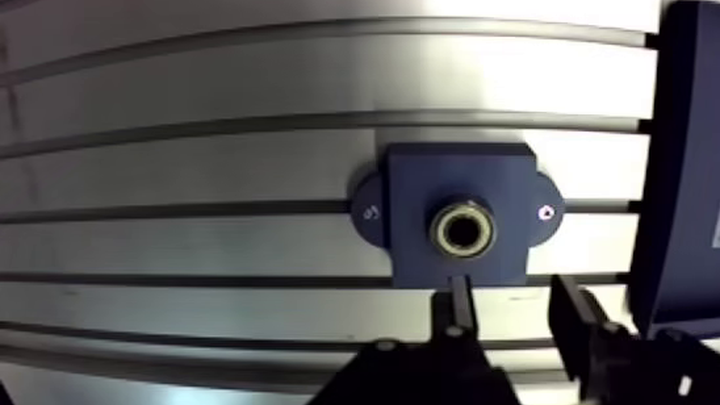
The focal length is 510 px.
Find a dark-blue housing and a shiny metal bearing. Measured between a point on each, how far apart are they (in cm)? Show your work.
Dark-blue housing: at (422, 178), depth ≈ 25.1 cm
Shiny metal bearing: at (461, 228), depth ≈ 26.0 cm
Offset across the image ≈ 3.2 cm
Depth offset = 26.0 - 25.1 = 0.9 cm
Straight-line distance = sqrt(offset across the image^2 + depth offset^2) = sqrt(3.2^2 + 0.9^2) = 3.3 cm
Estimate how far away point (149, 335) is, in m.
0.329
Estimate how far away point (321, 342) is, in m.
0.331
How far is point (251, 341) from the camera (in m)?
0.329
